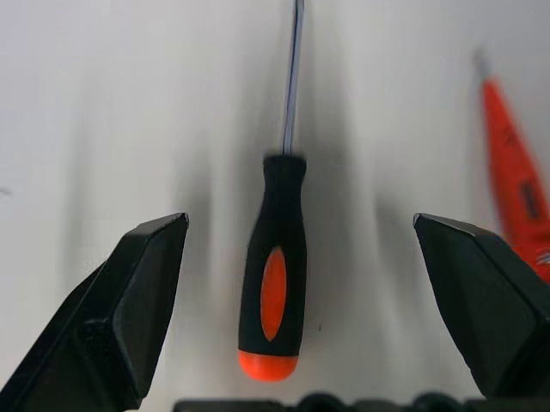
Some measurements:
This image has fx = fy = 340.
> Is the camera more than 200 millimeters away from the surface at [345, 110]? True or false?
False.
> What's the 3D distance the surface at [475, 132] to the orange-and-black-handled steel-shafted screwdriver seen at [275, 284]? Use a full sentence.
The 3D distance between the surface at [475, 132] and the orange-and-black-handled steel-shafted screwdriver seen at [275, 284] comes to 105 millimeters.
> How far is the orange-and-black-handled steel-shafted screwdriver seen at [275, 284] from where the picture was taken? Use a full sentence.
Seen from the camera, the orange-and-black-handled steel-shafted screwdriver seen at [275, 284] lies at a depth of 119 millimeters.
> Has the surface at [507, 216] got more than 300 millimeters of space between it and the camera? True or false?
False.
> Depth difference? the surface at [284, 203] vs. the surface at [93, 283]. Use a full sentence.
From the viewpoint, the surface at [284, 203] is farther than the surface at [93, 283] by approximately 66 millimeters.
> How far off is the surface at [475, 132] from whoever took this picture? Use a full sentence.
The surface at [475, 132] is at a depth of 141 millimeters.
